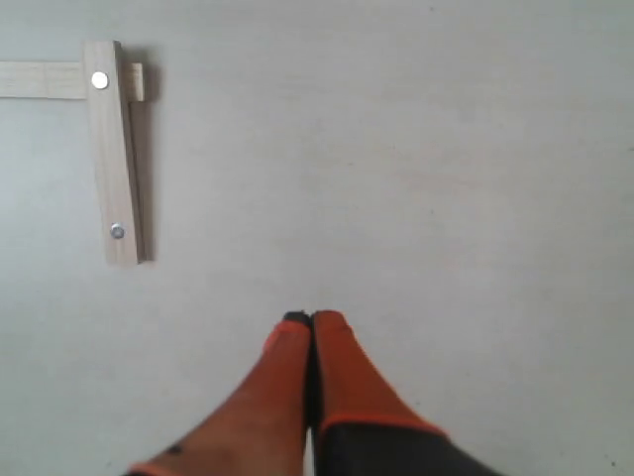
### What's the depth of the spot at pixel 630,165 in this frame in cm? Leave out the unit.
21.1

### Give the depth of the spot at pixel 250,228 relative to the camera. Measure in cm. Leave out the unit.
23.8

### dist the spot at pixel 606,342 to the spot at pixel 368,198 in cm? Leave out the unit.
12.5

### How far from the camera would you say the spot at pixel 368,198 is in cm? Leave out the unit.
22.8

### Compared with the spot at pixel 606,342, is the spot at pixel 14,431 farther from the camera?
yes

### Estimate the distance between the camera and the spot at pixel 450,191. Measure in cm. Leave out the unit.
22.3

